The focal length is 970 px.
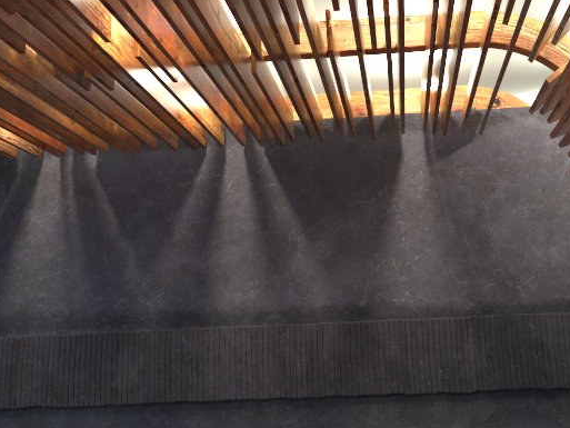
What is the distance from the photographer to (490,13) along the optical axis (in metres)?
4.25

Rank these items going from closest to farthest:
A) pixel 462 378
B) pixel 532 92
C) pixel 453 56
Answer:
1. pixel 453 56
2. pixel 462 378
3. pixel 532 92

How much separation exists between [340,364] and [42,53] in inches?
123

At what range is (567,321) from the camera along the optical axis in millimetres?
6489

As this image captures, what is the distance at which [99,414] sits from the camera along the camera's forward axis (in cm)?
680

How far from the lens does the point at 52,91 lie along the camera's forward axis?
517cm

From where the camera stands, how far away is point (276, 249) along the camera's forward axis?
22.3 feet

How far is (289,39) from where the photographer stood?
4677 millimetres

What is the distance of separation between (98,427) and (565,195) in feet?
11.2

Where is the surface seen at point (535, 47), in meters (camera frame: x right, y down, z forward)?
(1.16, -0.76, 4.46)

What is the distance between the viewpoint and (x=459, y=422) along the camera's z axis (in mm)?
6523

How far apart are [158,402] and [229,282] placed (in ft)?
2.84

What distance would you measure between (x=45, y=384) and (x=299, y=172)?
7.08 feet

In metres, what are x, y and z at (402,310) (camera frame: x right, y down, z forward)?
(0.77, 0.61, 6.64)

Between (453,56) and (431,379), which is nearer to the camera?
(453,56)

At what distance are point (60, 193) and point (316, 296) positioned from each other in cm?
192

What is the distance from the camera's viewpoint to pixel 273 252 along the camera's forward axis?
6784 millimetres

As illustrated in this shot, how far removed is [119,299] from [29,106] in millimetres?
1834

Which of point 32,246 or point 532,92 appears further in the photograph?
point 532,92

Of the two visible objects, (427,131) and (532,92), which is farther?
(532,92)

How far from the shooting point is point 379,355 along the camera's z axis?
6.61m

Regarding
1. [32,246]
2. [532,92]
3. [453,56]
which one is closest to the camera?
[453,56]

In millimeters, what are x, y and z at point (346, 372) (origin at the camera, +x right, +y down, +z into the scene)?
(393, 985, 6619)
